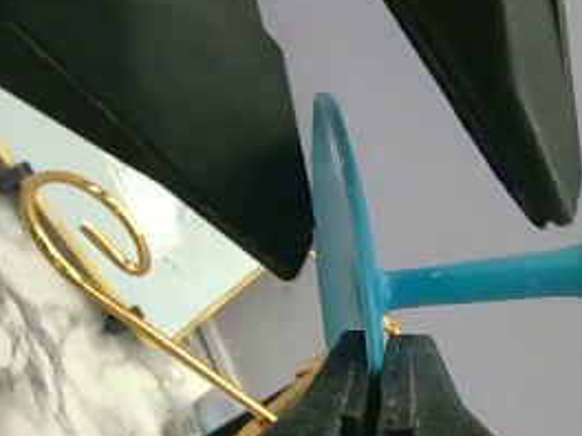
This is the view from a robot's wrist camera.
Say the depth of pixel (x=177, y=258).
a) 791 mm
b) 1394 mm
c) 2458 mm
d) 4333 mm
a
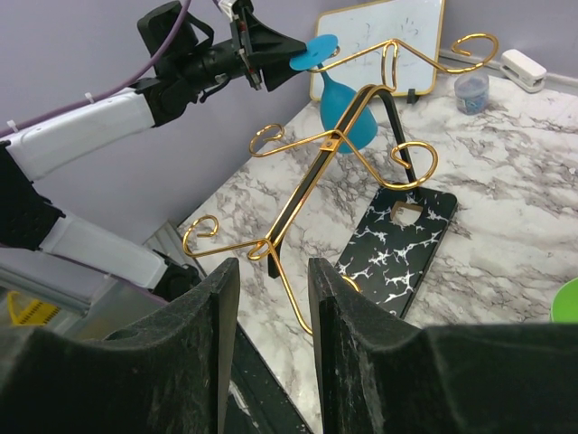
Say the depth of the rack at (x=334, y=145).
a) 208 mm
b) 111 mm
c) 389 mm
c
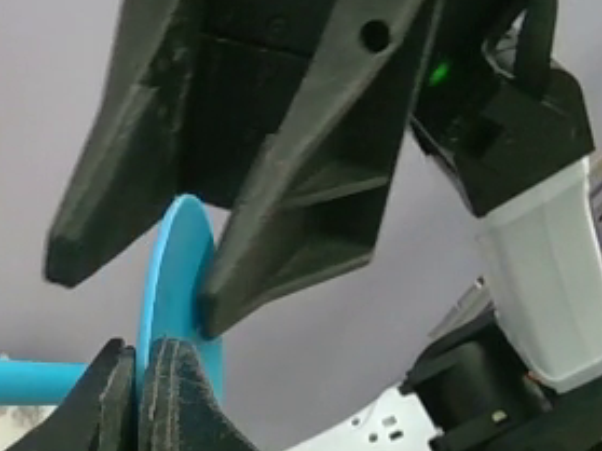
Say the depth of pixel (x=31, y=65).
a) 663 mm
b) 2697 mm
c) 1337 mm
a
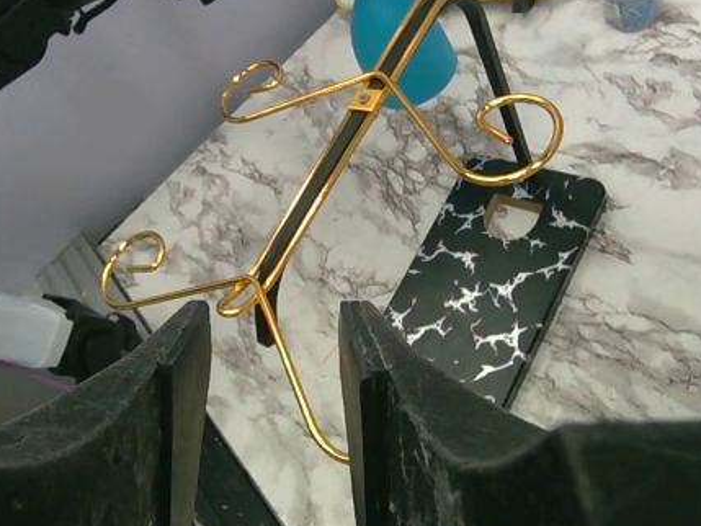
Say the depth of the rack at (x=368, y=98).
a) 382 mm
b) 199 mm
a
